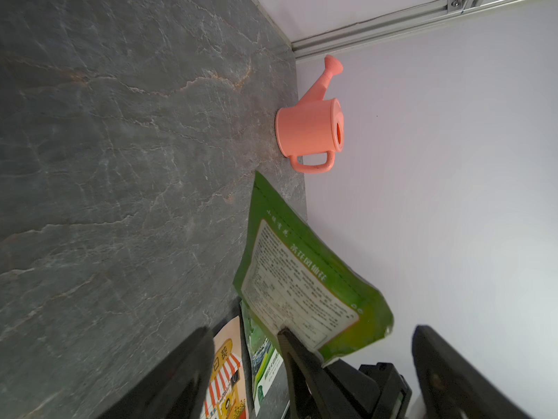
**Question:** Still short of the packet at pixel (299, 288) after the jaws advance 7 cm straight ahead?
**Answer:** No.

